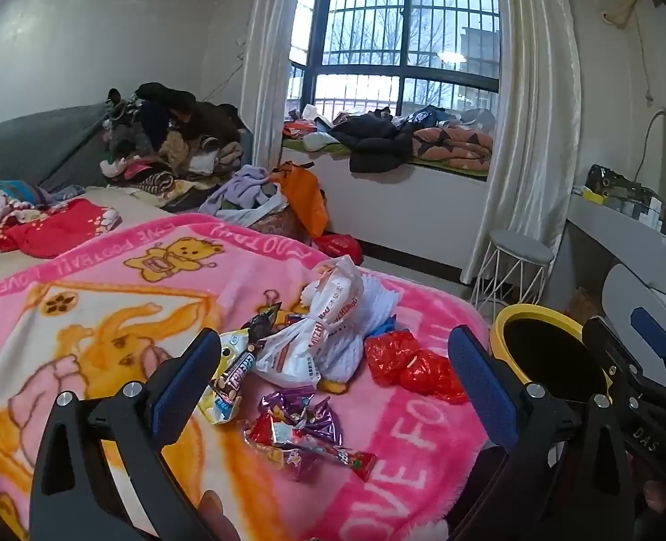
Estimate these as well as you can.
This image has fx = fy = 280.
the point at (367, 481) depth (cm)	19
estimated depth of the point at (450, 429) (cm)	24
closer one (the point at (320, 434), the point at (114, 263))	point at (320, 434)
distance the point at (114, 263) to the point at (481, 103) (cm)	245
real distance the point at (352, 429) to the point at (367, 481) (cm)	6
